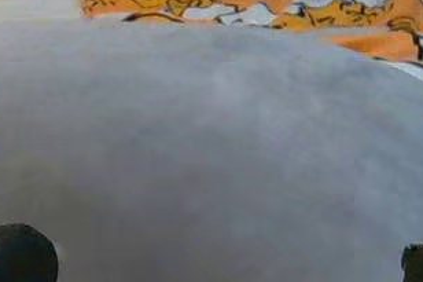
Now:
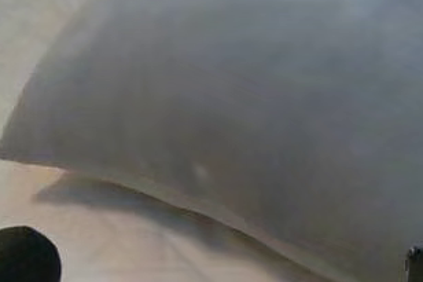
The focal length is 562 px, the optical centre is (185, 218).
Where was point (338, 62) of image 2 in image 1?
[214, 143]
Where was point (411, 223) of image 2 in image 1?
out of view
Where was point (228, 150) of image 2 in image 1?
[93, 227]
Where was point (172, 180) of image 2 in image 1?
hidden
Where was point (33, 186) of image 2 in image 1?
out of view
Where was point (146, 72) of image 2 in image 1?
out of view
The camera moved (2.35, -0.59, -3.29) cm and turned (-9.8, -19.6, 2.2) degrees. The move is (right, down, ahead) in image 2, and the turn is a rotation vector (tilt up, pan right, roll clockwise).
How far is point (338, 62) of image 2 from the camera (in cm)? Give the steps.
Same point in image 1: (214, 143)
Lens distortion: small
With the camera's turn undone = (214, 143) rotated by (9.8, 19.6, -2.2) degrees = (419, 25)
Shift in x = 419 - 338 = 81 px
Pixels from centre = 419 - 185 = 234 px
Depth = (focal length · move right - pixels from centre · move ahead) / shift = (562 · 2.35 - 234 · (-3.29)) / 81 = (1320.7 - (-769.86)) / 81 = 2090.56 / 81 = 25.8 cm
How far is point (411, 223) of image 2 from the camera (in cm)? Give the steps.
Same point in image 1: out of view, so can't triangulate
Estimated depth ≈ 23.1 cm
